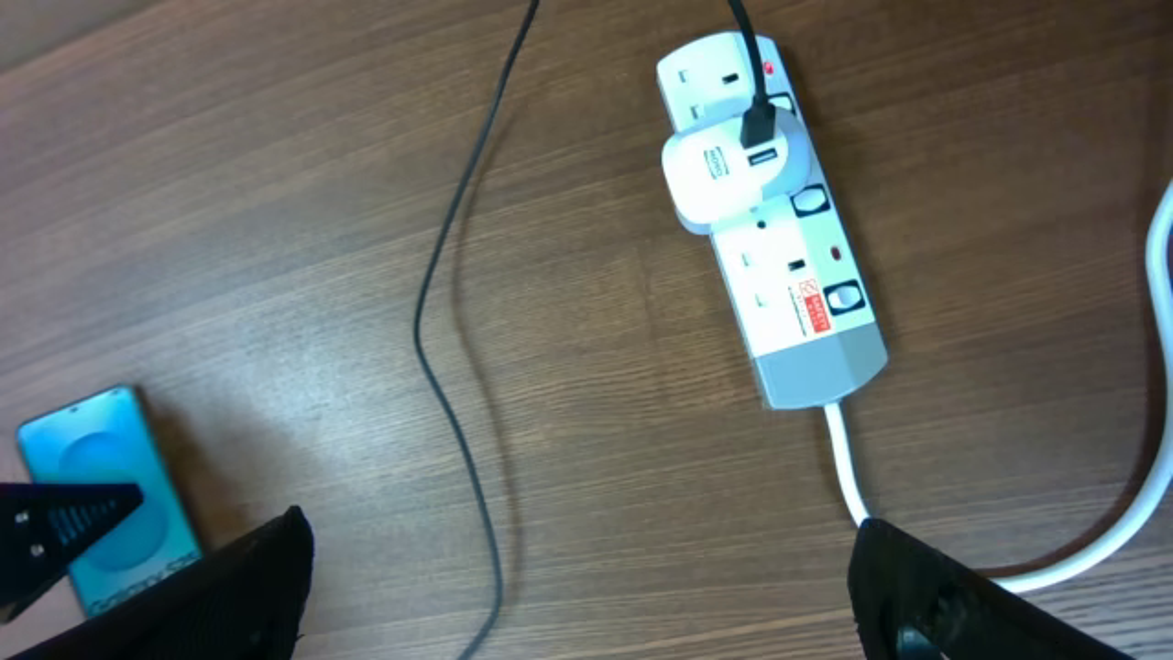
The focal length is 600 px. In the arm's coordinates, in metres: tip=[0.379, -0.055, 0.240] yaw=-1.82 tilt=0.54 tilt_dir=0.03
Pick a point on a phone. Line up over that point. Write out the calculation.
Phone: pixel (87, 442)
Going straight down, the gripper lands at: (656, 428)
Error right in the image ≈ -0.377 m
Error up in the image ≈ -0.015 m
Image right, in the arm's axes = (cos(yaw), sin(yaw)) = (cos(-1.82), sin(-1.82)) = (-0.247, -0.969)
Image up, in the arm's axes = (-sin(yaw), cos(yaw)) = (0.969, -0.247)
Move = error right × image right + error up × image up = -0.377 × (-0.247, -0.969) + (-0.015) × (0.969, -0.247) = (0.079, 0.369) m
New position = tip + move = (0.379, -0.055) + (0.079, 0.369) = (0.458, 0.314) m
Distance to move = √(0.079² + 0.369²) = 0.377 m
Lined up to begin with (within 0.02 m)? 0.377 ≥ 0.02, so no
